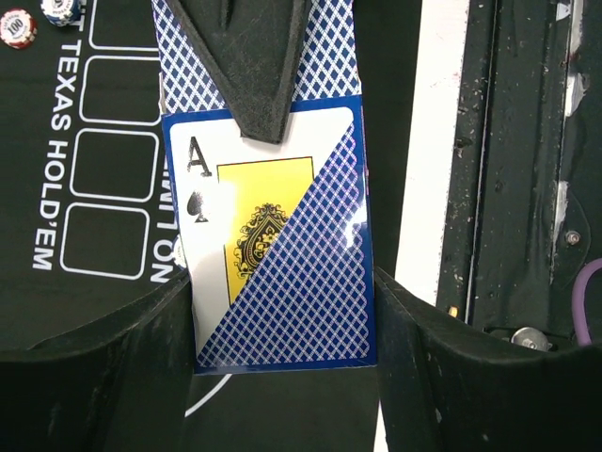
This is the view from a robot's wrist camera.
> Range to pixel (110, 182)? Tell me briefly.
Maybe 14.9 inches.
> Estimate, in the real 3D scene, the distance from pixel (110, 182) to pixel (475, 56). Tell me briefly.
Around 15.0 inches, point to point.
> How far is pixel (564, 72) to pixel (312, 420)? Tell me briefly.
Looks like 15.4 inches.
